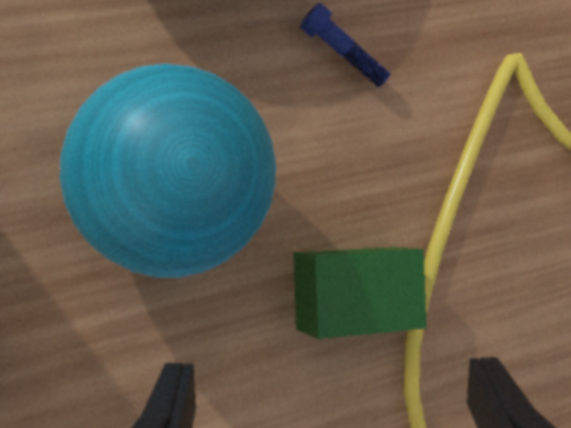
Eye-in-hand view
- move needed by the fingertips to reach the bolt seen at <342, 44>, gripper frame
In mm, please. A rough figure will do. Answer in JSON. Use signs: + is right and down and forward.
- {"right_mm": 12, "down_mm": -63, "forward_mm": 133}
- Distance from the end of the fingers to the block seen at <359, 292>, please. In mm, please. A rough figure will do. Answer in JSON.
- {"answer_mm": 93}
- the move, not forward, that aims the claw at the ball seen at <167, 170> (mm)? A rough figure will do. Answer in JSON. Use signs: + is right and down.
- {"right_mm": -42, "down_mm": -39}
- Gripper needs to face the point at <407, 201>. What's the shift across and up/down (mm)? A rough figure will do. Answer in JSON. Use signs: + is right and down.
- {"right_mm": 40, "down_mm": 0}
